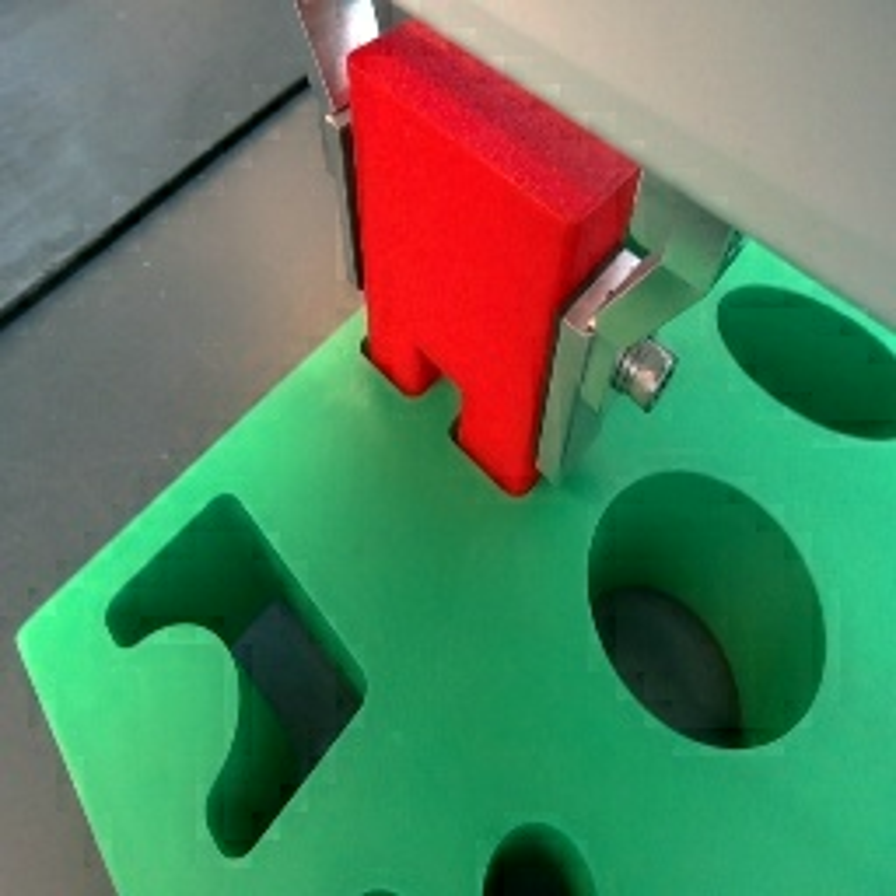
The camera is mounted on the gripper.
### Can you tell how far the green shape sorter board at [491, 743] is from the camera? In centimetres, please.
11.9 cm

